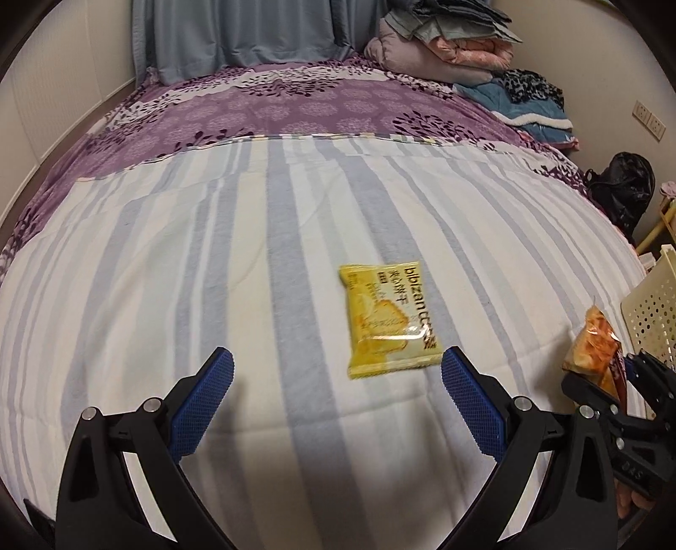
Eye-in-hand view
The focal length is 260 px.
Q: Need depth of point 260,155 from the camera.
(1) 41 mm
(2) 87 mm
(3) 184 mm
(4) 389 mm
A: 4
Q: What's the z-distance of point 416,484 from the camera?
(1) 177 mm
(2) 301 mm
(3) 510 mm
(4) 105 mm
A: 4
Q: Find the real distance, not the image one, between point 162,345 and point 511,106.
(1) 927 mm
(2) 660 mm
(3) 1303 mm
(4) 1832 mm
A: 3
